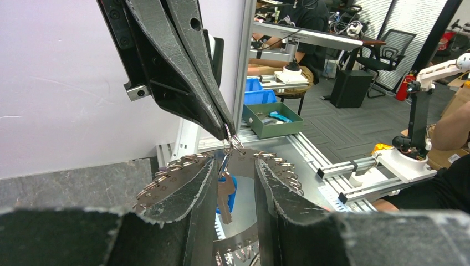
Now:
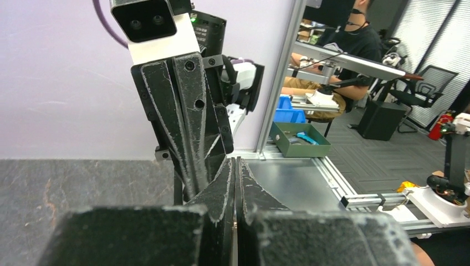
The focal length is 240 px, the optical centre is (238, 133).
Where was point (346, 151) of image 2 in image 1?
[321, 123]
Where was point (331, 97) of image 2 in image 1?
[300, 72]
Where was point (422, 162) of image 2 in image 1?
[391, 123]
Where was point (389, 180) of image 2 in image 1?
[363, 144]
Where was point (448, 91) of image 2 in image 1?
[409, 53]
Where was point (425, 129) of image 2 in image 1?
[392, 92]
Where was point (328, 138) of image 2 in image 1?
[302, 113]
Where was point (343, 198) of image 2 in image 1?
[319, 169]
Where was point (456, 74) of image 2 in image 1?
[415, 35]
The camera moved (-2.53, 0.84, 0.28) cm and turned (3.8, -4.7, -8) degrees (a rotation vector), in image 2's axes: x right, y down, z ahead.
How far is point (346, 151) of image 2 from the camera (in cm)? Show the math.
Same point in image 1: (321, 123)
Lens distortion: small
Without the rotation = (321, 123) rotated by (-3.8, 4.7, 8) degrees = (343, 152)
Shift in x = 343 - 346 = -3 px, too small to triangulate
Depth by eye ≈ 265.1 cm
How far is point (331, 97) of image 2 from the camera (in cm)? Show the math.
Same point in image 1: (300, 72)
Lens distortion: small
Without the rotation = (300, 72) rotated by (-3.8, 4.7, 8) degrees = (327, 98)
Shift in x = 327 - 331 = -4 px, too small to triangulate
Depth by eye ≈ 142.8 cm
